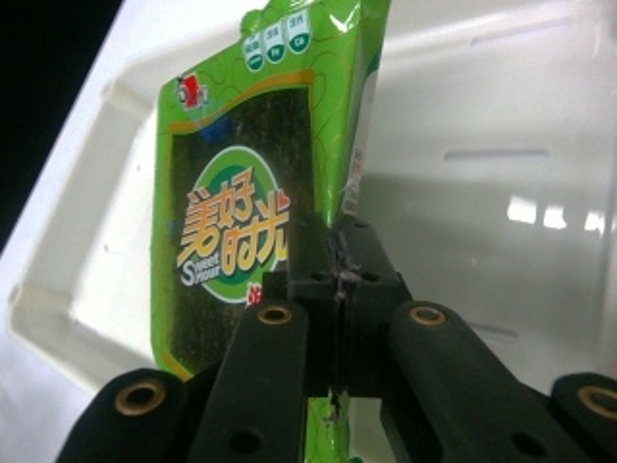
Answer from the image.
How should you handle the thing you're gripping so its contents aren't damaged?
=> Hold it lightly by its edge and avoid squeezing or bending the middle, since what's inside may be brittle.
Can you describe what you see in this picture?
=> A black gripper is pinching the edge of a shiny green snack packet with Chinese lettering and a dark seaweed-like panel, over a white plastic bin on a pale surface.
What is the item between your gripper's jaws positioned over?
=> A white plastic tray
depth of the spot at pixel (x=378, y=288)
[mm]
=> 78 millimetres
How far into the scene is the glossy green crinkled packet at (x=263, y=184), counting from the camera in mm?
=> 136 millimetres
